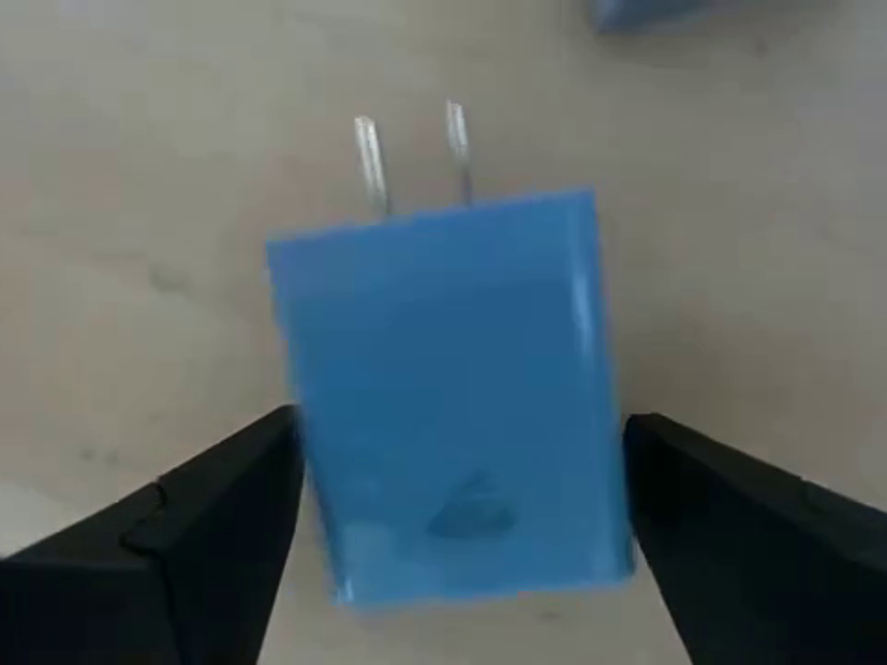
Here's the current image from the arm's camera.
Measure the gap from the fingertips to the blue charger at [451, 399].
About 22 millimetres.
